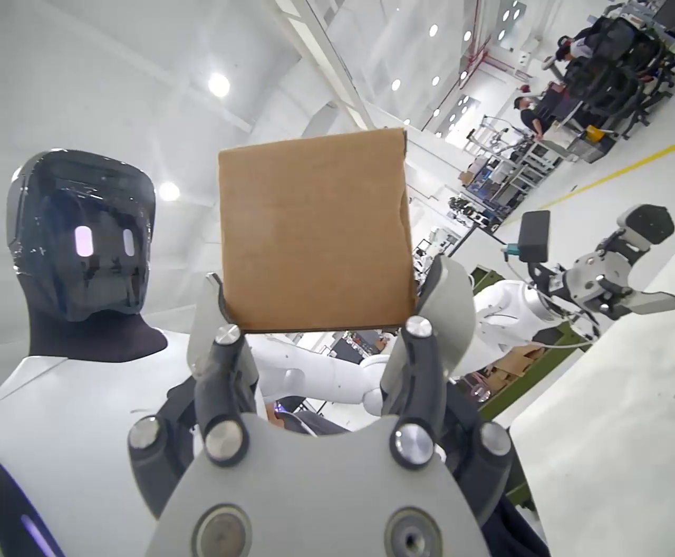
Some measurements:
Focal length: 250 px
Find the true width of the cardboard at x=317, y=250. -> Somewhere near 78 mm.
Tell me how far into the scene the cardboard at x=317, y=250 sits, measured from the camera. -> Estimated at 103 mm.
